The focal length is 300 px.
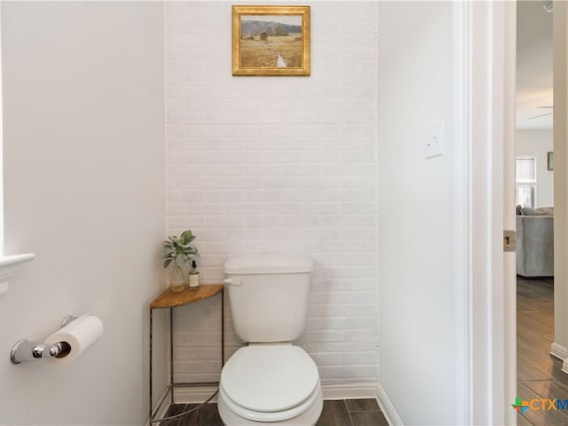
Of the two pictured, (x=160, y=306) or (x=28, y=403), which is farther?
(x=160, y=306)

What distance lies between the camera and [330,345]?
1.61 m

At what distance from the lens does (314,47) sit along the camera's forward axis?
158 cm

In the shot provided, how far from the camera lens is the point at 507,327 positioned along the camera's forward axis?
34.6 inches

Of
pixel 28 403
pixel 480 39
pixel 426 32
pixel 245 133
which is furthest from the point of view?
pixel 245 133

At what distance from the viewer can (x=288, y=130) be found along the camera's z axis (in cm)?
158

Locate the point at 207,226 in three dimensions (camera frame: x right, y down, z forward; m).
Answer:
(-0.41, 0.07, 1.57)

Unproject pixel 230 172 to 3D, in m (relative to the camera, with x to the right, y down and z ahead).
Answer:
(-0.28, -0.22, 1.57)

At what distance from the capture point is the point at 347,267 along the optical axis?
161cm

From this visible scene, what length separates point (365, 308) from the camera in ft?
5.31

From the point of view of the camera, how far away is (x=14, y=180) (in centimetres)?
65

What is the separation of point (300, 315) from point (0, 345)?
1085 millimetres

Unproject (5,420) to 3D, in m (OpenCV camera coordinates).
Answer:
(-0.59, 0.44, 0.62)

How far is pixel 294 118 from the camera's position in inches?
62.1

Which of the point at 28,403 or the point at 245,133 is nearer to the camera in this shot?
the point at 28,403

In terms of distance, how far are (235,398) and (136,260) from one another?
0.64 m

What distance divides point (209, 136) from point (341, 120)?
704 millimetres

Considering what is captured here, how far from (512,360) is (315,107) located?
1.31m

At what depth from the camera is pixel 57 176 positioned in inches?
30.5

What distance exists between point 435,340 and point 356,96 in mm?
1202

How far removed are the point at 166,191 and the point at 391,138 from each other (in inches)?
45.4

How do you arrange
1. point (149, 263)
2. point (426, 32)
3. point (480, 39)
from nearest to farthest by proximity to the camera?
point (480, 39), point (426, 32), point (149, 263)
